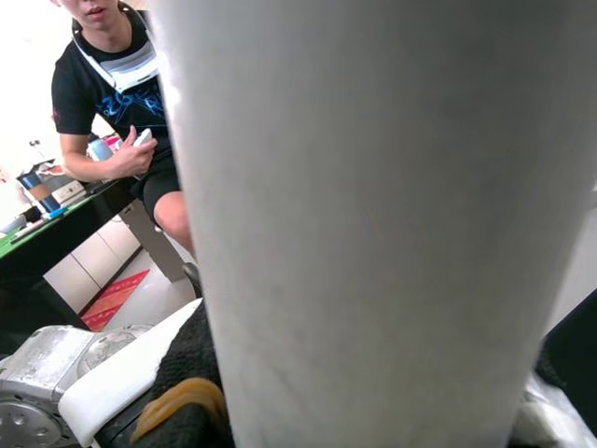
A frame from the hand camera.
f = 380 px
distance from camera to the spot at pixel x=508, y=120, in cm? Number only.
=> 4.3
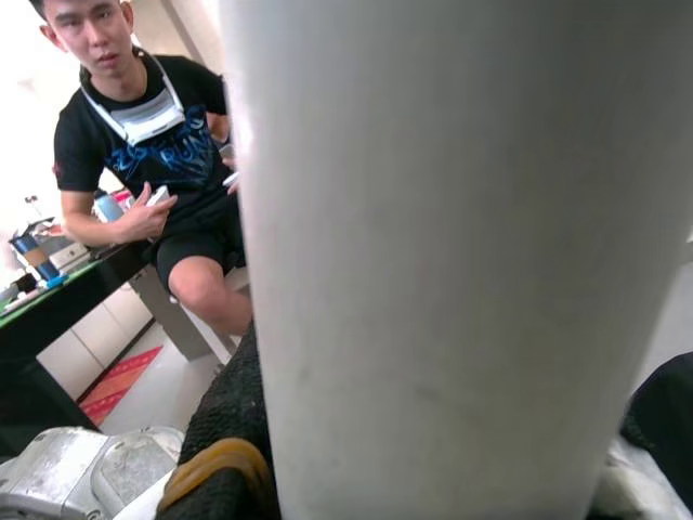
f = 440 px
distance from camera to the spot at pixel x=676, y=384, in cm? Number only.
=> 23.2
